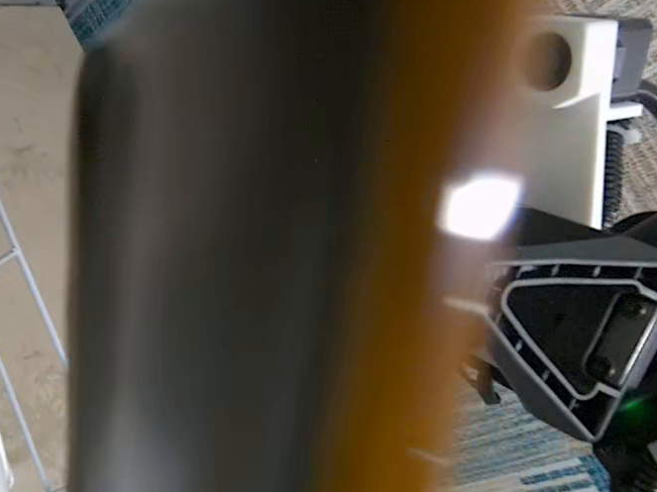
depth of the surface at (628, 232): 36.0 cm
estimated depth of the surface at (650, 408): 36.5 cm
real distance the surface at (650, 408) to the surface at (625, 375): 11.5 cm
